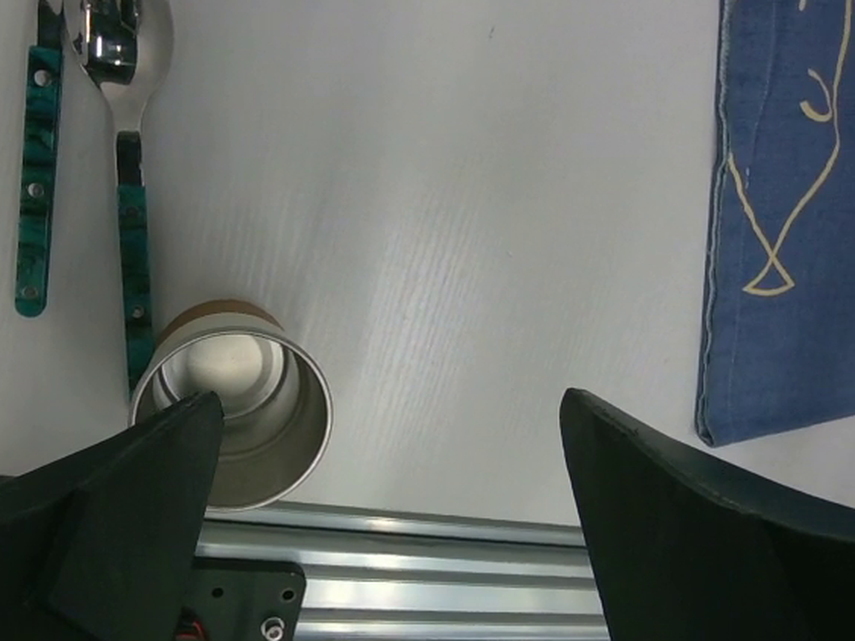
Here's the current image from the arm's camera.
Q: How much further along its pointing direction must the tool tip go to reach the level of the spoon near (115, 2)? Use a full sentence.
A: For the fingertips to be even with the spoon near (115, 2), the arm must advance 16.4 centimeters.
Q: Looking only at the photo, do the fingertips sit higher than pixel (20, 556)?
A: Yes.
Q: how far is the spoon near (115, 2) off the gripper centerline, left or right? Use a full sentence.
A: The lateral offset of the spoon near (115, 2) from the gripper fingertips is 10.9 centimeters to the left.
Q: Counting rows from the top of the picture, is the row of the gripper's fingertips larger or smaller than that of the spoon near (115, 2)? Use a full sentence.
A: The row number is larger for the gripper's fingertips.
